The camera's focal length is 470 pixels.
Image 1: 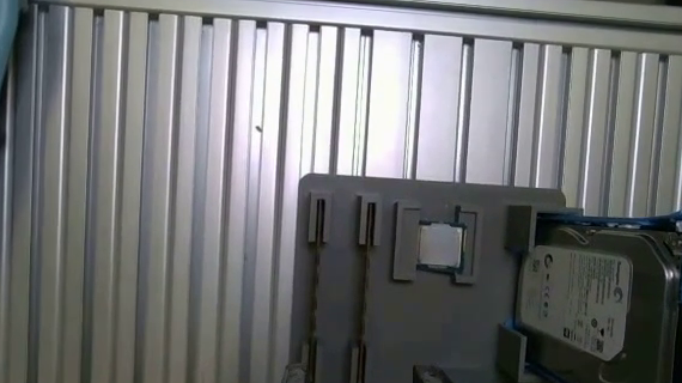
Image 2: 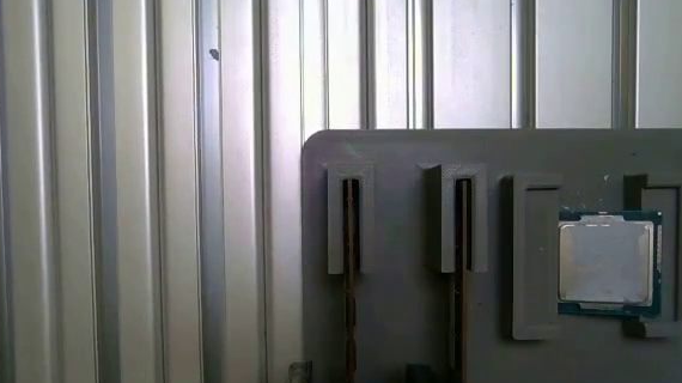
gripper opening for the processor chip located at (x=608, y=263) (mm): 33
